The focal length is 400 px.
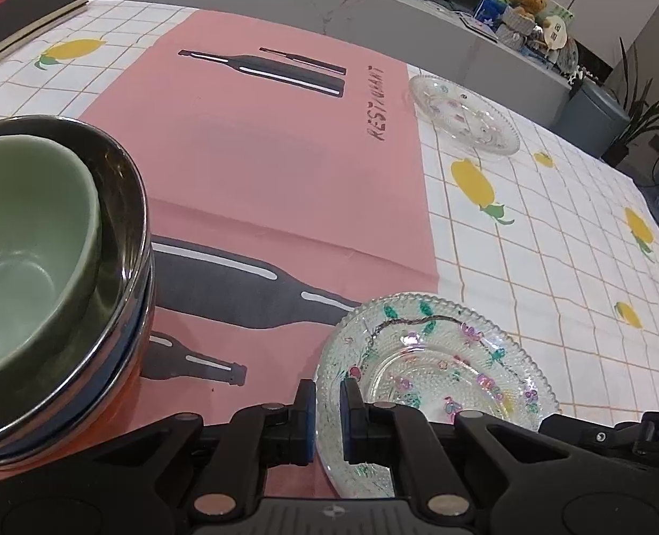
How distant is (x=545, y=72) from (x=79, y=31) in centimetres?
157.7

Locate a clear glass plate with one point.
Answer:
[443,365]

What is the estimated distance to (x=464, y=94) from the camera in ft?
1.60

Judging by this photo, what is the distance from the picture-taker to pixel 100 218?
0.11 meters

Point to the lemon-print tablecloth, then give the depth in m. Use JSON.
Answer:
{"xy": [571, 237], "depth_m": 0.369}

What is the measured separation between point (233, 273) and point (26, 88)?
0.29 meters

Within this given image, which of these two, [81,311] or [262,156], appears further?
[262,156]

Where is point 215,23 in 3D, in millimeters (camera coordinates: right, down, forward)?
(-140, -306, 415)

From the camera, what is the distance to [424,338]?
211 millimetres

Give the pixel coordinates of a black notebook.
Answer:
(6, 34)

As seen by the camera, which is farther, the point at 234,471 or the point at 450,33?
the point at 450,33

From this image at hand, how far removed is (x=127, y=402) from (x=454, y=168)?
0.33 m

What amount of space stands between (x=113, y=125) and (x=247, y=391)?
0.744ft

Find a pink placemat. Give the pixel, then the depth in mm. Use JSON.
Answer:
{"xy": [278, 167], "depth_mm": 281}

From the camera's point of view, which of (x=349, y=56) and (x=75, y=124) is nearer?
(x=75, y=124)

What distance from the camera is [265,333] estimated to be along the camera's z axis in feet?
0.67

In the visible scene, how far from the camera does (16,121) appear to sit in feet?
0.37

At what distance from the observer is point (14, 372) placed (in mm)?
74

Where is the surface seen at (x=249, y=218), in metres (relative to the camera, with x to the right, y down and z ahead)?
(-0.050, -0.031, 0.246)

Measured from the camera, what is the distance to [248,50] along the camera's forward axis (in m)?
0.39

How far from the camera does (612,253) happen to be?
0.39 meters
